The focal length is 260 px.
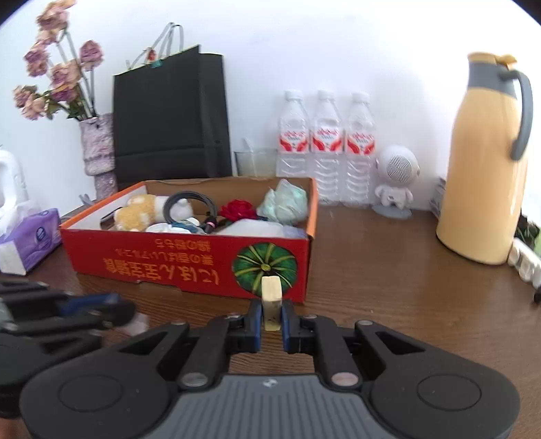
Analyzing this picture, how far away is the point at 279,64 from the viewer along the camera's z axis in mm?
457

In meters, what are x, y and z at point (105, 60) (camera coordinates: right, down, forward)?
(-0.474, -0.478, 0.520)

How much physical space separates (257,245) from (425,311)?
17.7 cm

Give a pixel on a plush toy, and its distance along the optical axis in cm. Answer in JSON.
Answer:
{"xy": [139, 210], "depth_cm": 36.7}

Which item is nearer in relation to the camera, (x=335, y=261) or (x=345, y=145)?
(x=335, y=261)

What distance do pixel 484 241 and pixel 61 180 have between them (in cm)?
120.1

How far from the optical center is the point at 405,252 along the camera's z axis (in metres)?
0.32

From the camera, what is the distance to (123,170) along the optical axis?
0.51 m

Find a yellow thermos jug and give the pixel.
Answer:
[486,161]

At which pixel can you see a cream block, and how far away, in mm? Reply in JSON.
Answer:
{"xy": [271, 295], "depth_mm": 131}

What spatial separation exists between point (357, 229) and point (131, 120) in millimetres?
498

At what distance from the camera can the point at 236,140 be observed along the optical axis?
0.54 meters

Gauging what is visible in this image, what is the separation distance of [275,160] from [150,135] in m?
0.26

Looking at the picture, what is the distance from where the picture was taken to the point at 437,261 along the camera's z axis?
0.953ft

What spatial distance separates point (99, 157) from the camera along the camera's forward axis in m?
0.51

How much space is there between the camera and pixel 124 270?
0.838 ft

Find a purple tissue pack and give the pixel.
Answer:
(30, 244)

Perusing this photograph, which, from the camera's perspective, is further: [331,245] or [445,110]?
[445,110]

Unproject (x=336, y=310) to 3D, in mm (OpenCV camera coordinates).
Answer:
(62, 84, 223)

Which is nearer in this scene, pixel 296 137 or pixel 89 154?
pixel 296 137

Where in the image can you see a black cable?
(188, 202)

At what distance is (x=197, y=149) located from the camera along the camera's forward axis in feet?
1.45

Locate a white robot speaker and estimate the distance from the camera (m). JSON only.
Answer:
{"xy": [395, 178], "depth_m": 0.423}
